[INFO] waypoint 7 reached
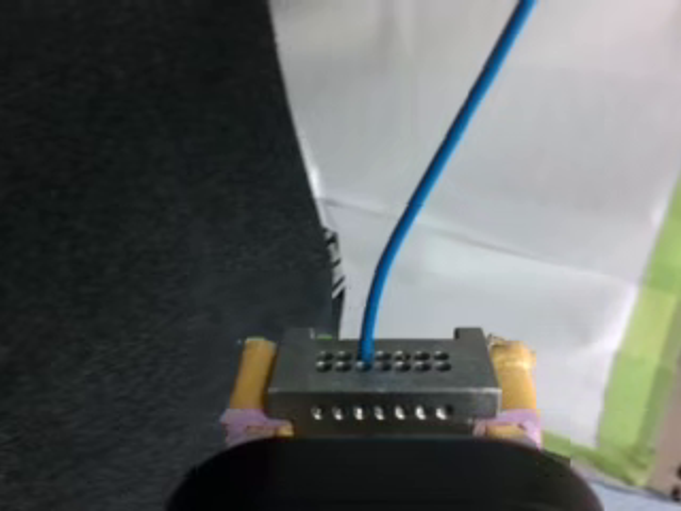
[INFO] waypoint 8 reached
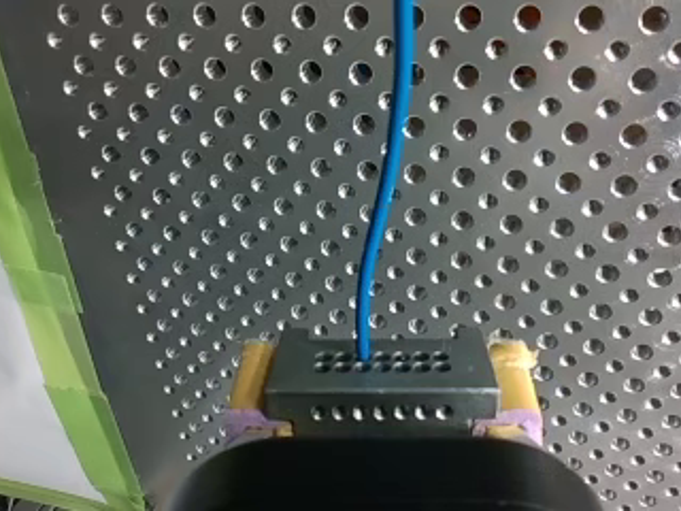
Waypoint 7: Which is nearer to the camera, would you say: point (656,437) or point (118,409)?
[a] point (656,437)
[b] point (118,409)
b
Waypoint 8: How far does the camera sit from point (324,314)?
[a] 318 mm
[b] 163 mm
a
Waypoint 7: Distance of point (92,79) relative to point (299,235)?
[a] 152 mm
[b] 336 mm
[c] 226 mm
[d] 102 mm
c
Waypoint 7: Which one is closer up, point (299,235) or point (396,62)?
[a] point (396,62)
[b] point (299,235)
a
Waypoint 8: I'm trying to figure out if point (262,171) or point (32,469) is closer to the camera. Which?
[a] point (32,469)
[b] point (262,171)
b
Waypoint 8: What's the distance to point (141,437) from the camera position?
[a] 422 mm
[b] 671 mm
a
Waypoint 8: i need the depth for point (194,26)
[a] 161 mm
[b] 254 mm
b
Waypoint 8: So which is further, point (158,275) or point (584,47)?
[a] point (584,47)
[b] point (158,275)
b
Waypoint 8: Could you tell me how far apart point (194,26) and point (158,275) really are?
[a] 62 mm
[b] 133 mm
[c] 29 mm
b
